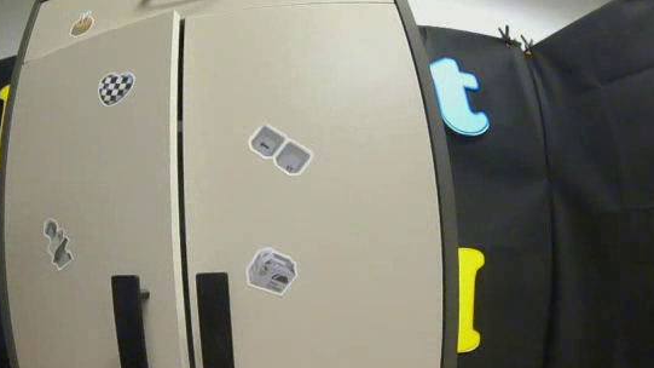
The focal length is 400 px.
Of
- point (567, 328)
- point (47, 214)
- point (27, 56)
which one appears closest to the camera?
point (47, 214)

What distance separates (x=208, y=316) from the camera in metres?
0.28

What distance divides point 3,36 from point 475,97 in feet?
5.32

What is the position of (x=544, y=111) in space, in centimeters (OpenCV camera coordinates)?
(72.5, -29.2, 112.6)

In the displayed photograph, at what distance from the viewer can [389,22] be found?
1.357ft

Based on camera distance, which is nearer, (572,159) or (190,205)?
(190,205)

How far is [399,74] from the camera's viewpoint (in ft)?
1.29

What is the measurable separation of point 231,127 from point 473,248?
861mm

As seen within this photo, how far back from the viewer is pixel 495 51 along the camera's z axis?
1.18m

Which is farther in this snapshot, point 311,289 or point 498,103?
point 498,103

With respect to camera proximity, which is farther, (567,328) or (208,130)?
(567,328)

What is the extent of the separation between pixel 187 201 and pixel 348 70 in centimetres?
21.6

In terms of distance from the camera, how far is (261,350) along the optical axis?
11.94 inches

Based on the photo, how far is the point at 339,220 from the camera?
0.34m

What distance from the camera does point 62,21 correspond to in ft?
1.39

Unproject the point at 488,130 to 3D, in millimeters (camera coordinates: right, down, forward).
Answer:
(488, -194, 1088)

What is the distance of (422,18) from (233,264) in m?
1.23

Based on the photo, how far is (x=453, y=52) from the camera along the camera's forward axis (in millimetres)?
1156

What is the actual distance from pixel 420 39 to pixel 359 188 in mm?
222

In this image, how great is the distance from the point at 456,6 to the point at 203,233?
137.8 centimetres

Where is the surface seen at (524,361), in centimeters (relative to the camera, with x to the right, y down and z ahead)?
(62.5, 55.8, 95.0)

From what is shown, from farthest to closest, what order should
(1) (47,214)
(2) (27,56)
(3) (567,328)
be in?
(3) (567,328)
(2) (27,56)
(1) (47,214)

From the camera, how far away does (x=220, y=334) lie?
0.28m
